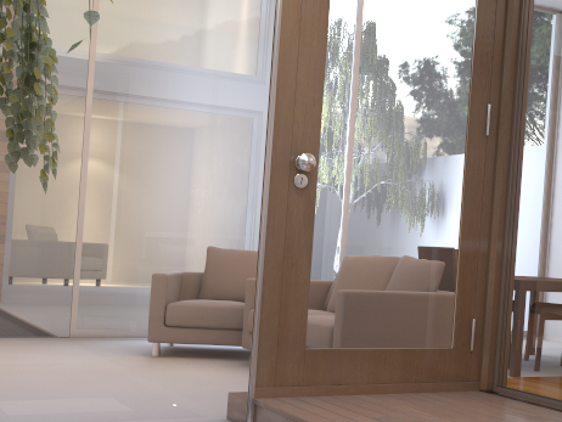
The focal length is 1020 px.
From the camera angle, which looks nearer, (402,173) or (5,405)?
(5,405)

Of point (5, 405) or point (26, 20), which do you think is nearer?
point (26, 20)

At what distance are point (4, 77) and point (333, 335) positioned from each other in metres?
2.68

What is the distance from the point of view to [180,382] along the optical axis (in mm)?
4181

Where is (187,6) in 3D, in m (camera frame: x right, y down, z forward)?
(-0.35, -0.78, 4.21)

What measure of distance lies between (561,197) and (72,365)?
6.68 ft

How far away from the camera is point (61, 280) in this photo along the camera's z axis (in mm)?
4037

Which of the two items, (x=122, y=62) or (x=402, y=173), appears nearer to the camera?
(x=122, y=62)

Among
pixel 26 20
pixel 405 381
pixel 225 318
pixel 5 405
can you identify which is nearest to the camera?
pixel 26 20

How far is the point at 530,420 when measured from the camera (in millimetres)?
3826

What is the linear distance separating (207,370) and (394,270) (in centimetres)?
90

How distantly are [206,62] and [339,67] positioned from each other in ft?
1.85

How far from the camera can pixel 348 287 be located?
444cm

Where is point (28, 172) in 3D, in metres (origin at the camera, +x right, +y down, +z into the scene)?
(-0.87, -0.13, 4.00)

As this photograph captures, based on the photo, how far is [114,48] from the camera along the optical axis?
4109 millimetres

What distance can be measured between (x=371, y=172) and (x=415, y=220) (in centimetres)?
30

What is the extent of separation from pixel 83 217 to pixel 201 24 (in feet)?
2.83

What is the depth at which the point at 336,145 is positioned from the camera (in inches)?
174

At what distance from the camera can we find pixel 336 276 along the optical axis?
4415 mm

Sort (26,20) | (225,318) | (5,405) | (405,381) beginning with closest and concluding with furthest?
(26,20) < (5,405) < (225,318) < (405,381)

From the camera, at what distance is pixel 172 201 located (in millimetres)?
4176

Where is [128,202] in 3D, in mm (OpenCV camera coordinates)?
(-550, -27, 4119)

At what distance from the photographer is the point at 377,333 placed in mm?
4483
